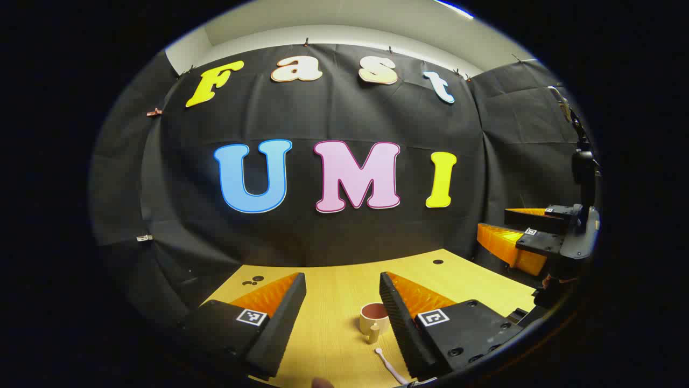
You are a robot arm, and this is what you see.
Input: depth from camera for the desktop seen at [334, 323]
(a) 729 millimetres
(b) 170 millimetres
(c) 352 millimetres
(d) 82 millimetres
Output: (c)
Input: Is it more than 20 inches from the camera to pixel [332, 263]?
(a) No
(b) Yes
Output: (b)
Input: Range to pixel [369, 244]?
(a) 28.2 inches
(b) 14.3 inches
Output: (a)
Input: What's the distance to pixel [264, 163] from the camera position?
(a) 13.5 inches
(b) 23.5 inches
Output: (b)
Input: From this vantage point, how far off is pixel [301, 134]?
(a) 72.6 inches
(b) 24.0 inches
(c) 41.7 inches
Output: (b)
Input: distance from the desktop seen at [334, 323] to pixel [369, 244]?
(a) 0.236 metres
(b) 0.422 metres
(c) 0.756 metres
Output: (b)
